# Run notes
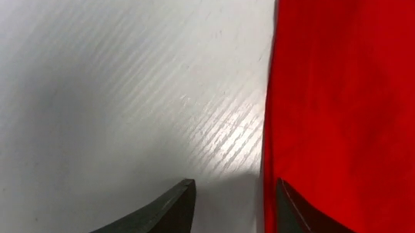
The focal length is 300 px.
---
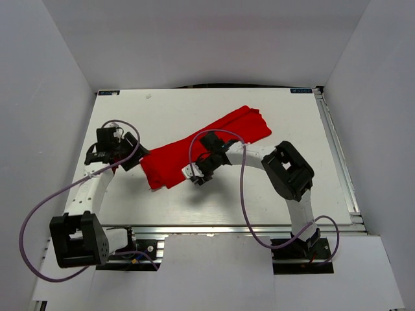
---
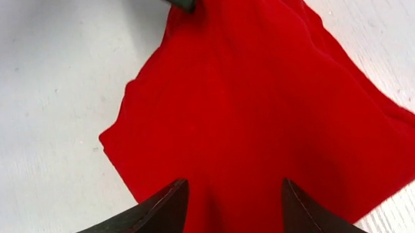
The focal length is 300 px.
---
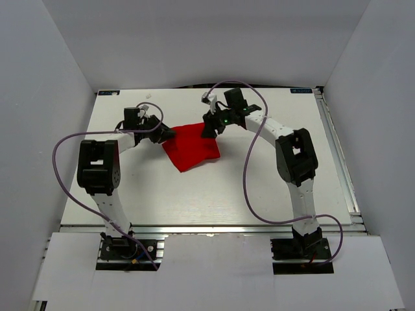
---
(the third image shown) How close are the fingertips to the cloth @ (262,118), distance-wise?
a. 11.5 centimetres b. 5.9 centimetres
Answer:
b.
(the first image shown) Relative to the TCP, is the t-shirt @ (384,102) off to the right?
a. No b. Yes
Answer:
b.
